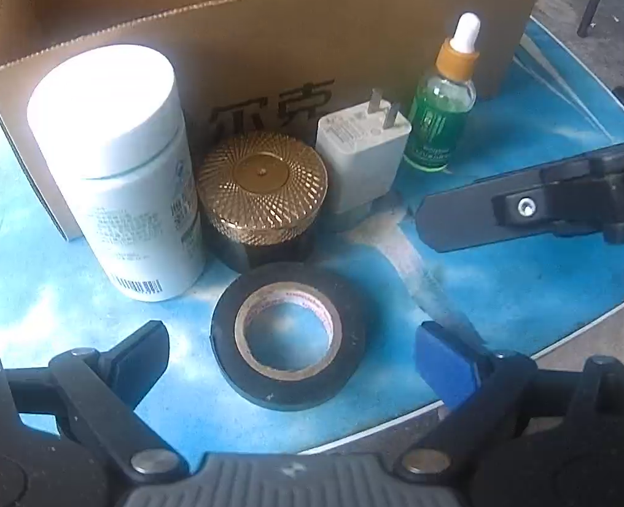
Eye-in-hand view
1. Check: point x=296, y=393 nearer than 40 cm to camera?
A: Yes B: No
A: Yes
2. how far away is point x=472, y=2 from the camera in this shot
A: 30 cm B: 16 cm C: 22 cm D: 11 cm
C: 22 cm
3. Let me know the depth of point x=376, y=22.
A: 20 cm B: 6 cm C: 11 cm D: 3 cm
A: 20 cm
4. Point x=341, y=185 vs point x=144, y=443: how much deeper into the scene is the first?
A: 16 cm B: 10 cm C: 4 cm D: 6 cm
A: 16 cm
